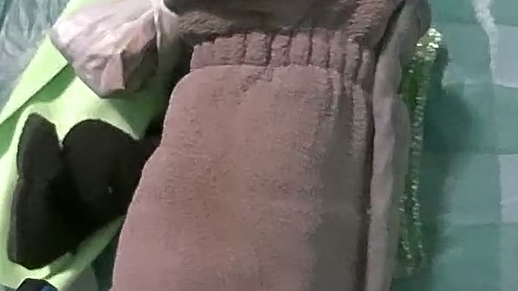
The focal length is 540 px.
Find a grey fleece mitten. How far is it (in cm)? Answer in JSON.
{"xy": [254, 272], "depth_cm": 14.1}
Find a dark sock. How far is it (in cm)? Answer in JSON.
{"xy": [68, 184], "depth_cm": 18.3}
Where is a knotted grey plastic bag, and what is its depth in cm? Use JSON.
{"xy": [149, 7], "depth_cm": 19.7}
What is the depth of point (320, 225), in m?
0.15
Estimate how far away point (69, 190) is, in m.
0.18
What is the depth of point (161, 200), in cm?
14.7
